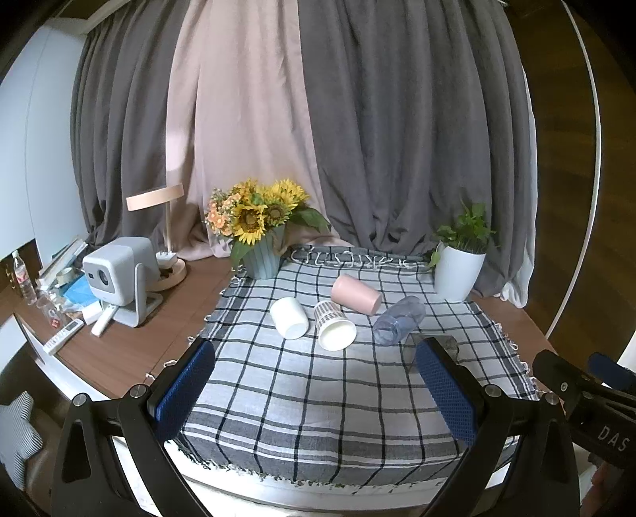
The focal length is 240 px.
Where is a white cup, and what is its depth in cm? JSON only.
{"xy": [288, 313], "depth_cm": 45.8}
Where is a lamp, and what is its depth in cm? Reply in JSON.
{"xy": [173, 268], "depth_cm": 66.6}
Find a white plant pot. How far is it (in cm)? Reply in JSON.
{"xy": [458, 268], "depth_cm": 54.6}
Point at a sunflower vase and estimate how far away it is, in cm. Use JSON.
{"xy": [261, 263], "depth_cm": 65.5}
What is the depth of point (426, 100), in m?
0.481
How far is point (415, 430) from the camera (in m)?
0.286
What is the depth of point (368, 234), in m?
0.741
